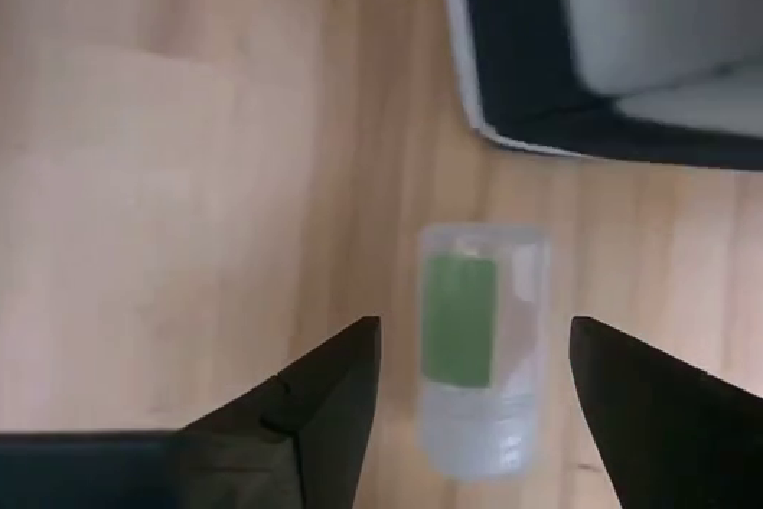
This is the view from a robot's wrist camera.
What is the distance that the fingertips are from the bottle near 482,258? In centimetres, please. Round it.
2

